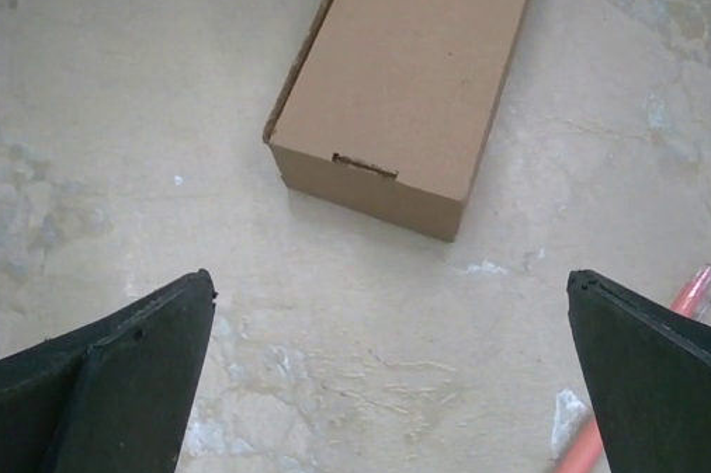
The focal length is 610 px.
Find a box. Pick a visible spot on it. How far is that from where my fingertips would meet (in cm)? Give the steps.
Where the fingertips would meet: at (391, 269), depth ≈ 14.8 cm
Box: at (377, 128), depth ≈ 27.4 cm
Forward = object depth − fingertip depth = 27.4 − 14.8 = 12.6 cm
Right of the fingertips ≈ -0.8 cm
Down from the fingertips ≈ -4.1 cm
Total distance = √(forward² + right² + down²) = √(12.6² + (-0.8)² + (-4.1)²) = 13.3 cm
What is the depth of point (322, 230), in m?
0.307
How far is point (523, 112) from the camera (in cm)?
33.7
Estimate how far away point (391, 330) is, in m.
0.287
